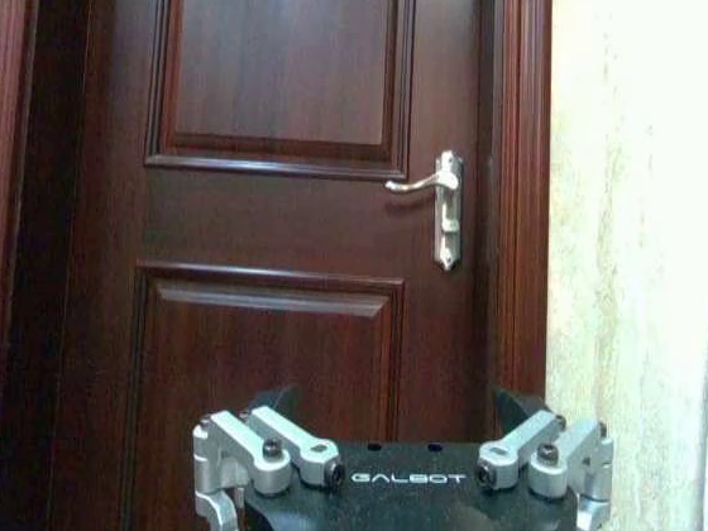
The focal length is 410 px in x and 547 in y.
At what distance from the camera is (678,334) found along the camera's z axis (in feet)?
1.769

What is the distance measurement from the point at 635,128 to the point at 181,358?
0.736 meters

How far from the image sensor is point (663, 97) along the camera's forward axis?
22.09 inches

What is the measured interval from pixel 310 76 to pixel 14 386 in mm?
558

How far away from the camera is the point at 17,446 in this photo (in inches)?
24.45

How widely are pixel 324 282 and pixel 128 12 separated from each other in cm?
48.5

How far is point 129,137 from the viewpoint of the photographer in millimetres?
708

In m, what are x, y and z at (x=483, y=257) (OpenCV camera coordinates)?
(0.195, -0.009, 0.614)

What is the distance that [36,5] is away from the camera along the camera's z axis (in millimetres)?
622

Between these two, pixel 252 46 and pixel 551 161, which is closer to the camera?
pixel 551 161

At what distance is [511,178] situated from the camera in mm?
559

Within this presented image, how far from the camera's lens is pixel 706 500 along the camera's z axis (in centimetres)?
52.4

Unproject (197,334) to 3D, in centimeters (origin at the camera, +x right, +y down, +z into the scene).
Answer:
(-25.4, 8.4, 68.5)

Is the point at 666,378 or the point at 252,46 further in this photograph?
the point at 252,46

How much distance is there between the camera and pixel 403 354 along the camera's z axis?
0.660 m

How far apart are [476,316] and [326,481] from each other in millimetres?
532

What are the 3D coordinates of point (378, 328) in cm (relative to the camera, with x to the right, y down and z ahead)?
(3.9, 7.6, 66.6)

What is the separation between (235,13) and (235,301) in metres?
0.369

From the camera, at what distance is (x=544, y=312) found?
538 millimetres

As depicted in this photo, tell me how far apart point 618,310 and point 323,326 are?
1.418 ft
